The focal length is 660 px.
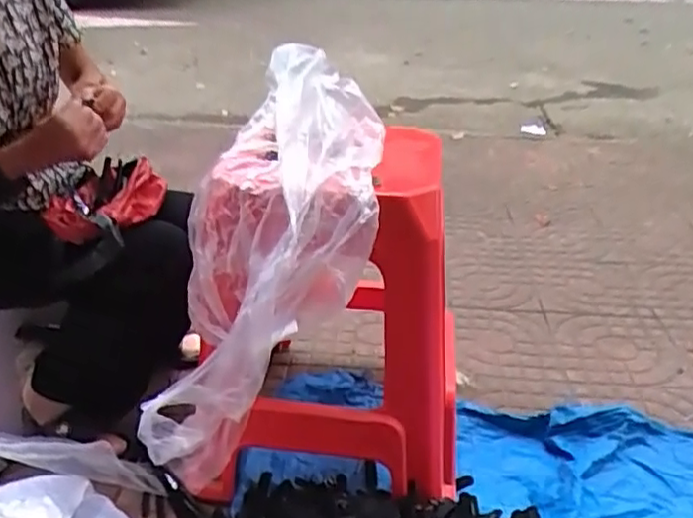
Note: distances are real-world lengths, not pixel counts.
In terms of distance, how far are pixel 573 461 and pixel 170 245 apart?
719mm

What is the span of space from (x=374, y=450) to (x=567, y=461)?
1.213ft

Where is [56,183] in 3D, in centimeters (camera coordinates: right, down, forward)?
(-46.9, -12.3, 106.4)

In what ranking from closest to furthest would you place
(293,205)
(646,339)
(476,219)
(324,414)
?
(293,205), (324,414), (646,339), (476,219)

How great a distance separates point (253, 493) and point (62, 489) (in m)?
0.260

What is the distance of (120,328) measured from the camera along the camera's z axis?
1.280m

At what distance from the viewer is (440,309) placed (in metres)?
0.936

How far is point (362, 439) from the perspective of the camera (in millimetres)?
912

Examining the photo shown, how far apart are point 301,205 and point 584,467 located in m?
0.646

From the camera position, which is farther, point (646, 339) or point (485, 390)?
point (646, 339)

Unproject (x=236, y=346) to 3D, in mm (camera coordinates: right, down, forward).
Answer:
(-136, 108, 810)

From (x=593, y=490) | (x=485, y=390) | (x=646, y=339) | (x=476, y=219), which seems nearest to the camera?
(x=593, y=490)

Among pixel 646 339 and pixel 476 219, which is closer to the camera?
pixel 646 339

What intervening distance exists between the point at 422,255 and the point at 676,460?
60.5 cm

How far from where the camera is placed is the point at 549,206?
2.109 meters

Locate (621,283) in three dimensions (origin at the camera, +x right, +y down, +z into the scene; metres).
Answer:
(0.694, 0.061, 1.659)

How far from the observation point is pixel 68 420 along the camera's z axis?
1.057m

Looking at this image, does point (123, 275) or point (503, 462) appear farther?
point (503, 462)

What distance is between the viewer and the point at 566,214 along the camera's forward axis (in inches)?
80.41

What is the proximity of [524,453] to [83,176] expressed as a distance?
0.890 m

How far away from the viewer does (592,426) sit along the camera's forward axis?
1110mm

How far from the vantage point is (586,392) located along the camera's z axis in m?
1.309

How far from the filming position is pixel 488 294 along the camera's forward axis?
158.9cm
